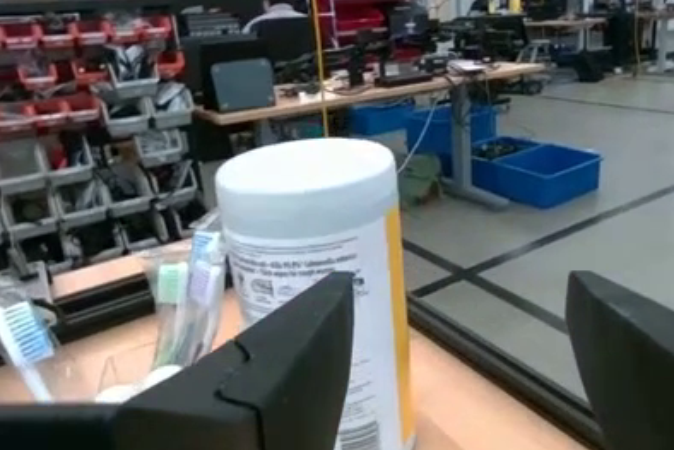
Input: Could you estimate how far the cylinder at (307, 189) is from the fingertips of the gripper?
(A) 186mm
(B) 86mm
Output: (A)
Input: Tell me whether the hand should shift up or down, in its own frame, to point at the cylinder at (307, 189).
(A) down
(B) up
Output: (A)
